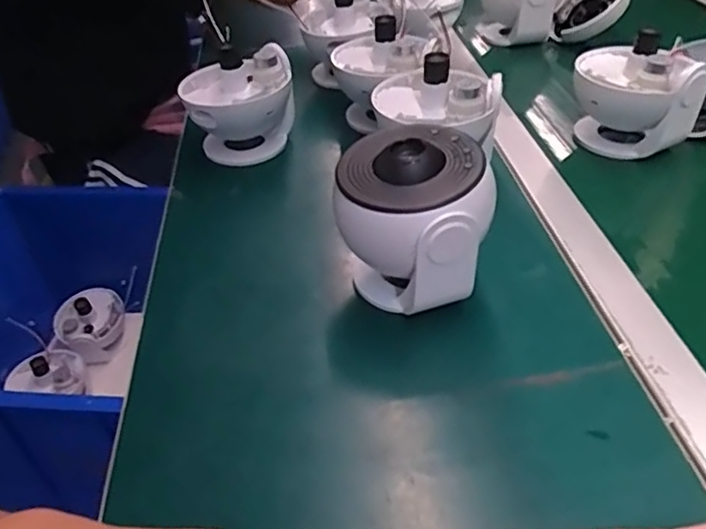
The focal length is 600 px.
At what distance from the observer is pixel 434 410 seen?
40.7cm

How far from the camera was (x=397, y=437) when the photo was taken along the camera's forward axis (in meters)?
0.395

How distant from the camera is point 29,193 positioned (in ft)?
2.987

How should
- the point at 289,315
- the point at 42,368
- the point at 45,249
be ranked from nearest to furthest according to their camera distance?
the point at 289,315, the point at 42,368, the point at 45,249

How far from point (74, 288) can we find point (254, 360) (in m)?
0.727

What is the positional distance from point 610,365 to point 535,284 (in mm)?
93

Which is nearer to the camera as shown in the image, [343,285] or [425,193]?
[425,193]

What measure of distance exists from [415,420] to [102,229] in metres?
0.757

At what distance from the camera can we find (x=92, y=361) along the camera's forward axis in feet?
3.255

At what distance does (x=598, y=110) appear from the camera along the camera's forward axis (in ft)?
1.987

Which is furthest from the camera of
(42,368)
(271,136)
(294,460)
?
(42,368)

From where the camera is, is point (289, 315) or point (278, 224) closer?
point (289, 315)

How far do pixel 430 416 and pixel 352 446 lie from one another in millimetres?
56

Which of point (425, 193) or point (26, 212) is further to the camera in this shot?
point (26, 212)

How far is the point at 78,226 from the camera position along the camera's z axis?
965 millimetres

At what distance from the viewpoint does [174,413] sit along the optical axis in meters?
0.405

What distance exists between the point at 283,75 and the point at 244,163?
10.3cm

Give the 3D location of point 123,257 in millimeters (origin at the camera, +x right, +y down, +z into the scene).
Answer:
(-397, -13, 1013)

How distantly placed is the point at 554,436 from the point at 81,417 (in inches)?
18.46

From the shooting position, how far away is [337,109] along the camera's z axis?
779 millimetres

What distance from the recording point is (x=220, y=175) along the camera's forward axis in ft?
2.076

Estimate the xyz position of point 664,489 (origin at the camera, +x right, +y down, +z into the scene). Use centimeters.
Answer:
(17.8, 12.9, 35.4)

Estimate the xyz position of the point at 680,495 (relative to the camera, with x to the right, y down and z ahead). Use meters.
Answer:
(0.185, 0.131, 0.351)
